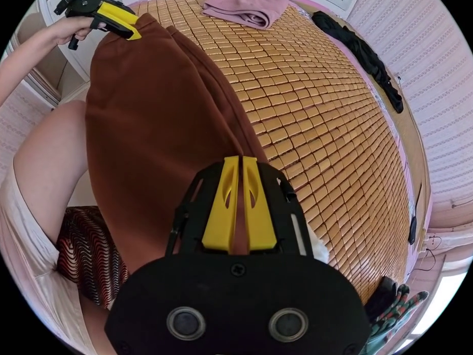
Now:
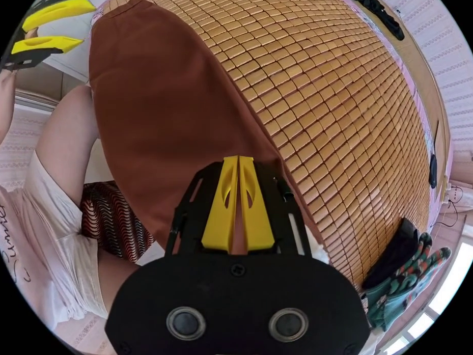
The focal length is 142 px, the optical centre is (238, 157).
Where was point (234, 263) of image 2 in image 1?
on the gripper
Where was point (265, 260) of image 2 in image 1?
on the gripper
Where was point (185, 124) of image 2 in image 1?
hidden
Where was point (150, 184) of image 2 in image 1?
hidden
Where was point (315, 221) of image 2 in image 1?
hidden
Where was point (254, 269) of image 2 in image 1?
on the gripper
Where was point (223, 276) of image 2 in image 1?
on the gripper
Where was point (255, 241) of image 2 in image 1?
on the gripper
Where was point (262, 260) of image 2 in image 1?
on the gripper
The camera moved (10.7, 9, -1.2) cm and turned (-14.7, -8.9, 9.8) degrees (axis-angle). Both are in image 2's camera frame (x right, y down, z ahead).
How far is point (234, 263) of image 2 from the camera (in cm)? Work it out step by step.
In image 1: it moves with the camera, so can't triangulate
Estimated depth: about 4.5 cm
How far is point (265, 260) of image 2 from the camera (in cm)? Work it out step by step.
In image 1: it moves with the camera, so can't triangulate
Estimated depth: about 4.6 cm
